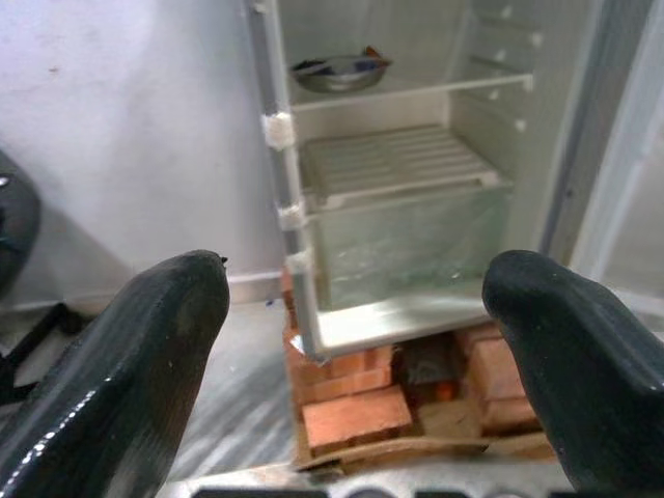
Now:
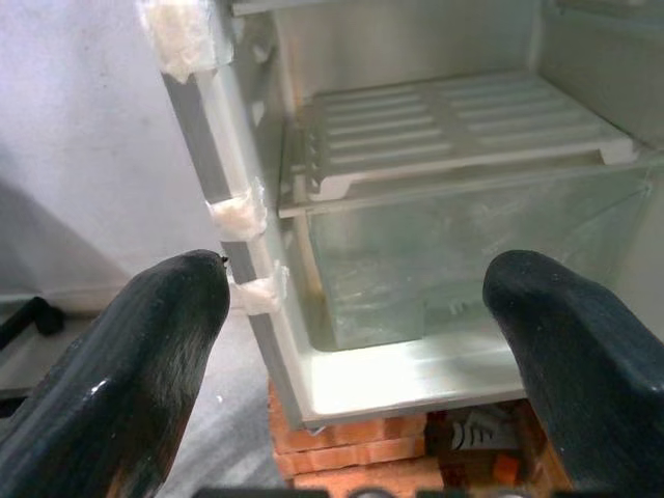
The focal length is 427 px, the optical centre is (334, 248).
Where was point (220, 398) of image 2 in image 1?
[232, 368]
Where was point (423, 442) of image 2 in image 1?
[390, 373]
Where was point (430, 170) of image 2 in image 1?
[389, 190]
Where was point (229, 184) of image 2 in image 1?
[291, 199]
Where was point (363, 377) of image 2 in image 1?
[350, 325]
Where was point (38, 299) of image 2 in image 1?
[61, 305]
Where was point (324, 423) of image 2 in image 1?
[327, 355]
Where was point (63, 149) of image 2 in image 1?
[104, 179]
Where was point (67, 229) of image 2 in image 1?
[97, 243]
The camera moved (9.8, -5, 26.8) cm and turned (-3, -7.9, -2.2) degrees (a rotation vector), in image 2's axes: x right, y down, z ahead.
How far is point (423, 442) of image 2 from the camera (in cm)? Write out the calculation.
In image 1: (390, 373)
Lens distortion: small
With the camera's turn undone = (390, 373) rotated by (3, 7.9, 2.2) degrees = (446, 355)
Shift in y = 355 − 442 = -87 px
Pixels from centre = 355 − 248 = 107 px
Depth = (focal length × move down − pixels from centre × move ahead) ÷ shift = (427 × (-5) − 107 × 26.8) ÷ (-87) = (-2135 − 2867.6) ÷ (-87) = -5002.6 ÷ (-87) = 57.5 cm
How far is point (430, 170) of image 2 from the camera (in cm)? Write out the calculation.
In image 1: (389, 190)
Lens distortion: small
With the camera's turn undone = (389, 190) rotated by (3, 7.9, 2.2) degrees = (454, 168)
Shift in x = 454 − 430 = 24 px
Pixels from centre = 454 − 334 = 120 px
Depth = (focal length × move right − pixels from centre × move ahead) ÷ shift = (427 × 9.8 − 120 × 26.8) ÷ 24 = (4184.6 − 3216) ÷ 24 = 968.6 ÷ 24 = 40.4 cm
